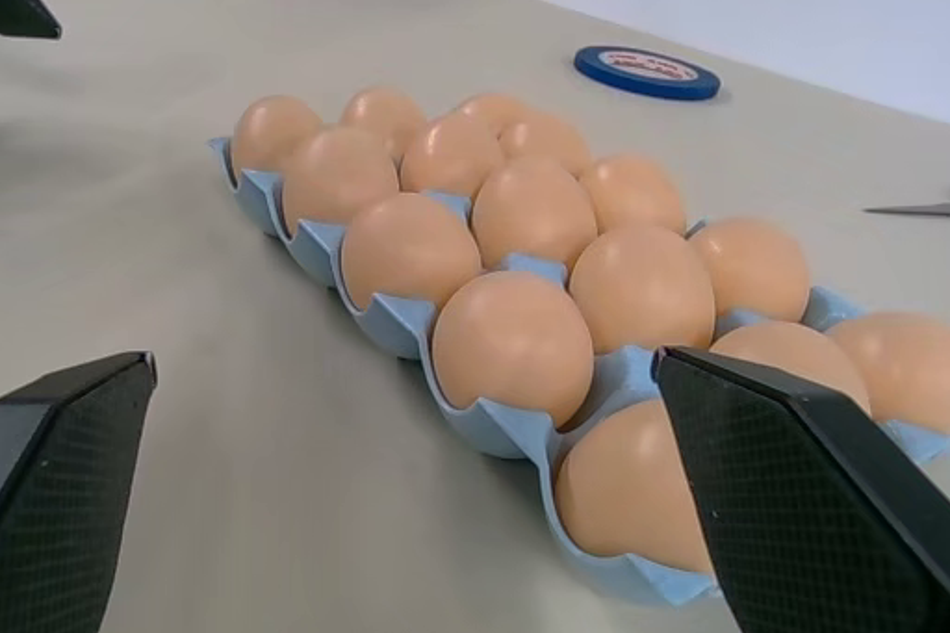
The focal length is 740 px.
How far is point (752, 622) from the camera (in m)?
0.079
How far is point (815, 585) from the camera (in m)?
0.068
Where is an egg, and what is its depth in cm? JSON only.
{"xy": [513, 344], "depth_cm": 19.2}
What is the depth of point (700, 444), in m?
0.093
